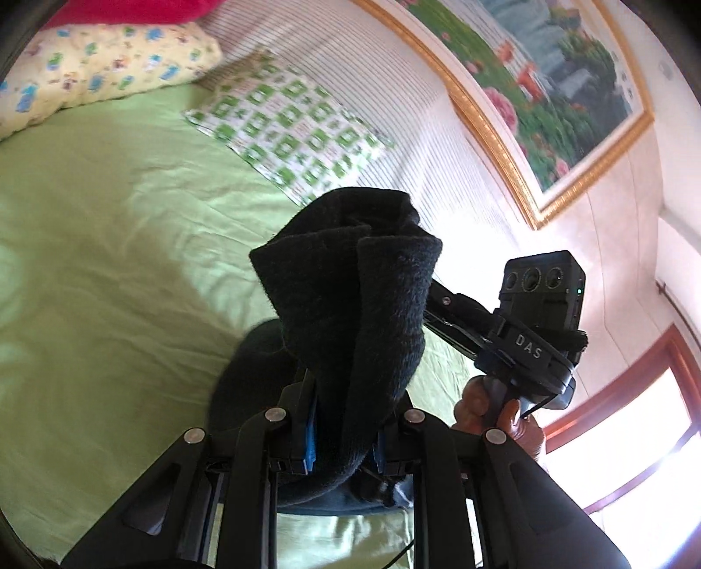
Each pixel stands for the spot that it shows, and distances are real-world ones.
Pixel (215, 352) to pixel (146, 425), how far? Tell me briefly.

distance from pixel (215, 352) to pixel (146, 425) is roughly 97 mm

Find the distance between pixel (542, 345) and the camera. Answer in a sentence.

From the viewpoint of this photo, pixel (542, 345) is 119 mm away.

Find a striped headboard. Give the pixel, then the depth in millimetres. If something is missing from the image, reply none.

(385, 88), 419 mm

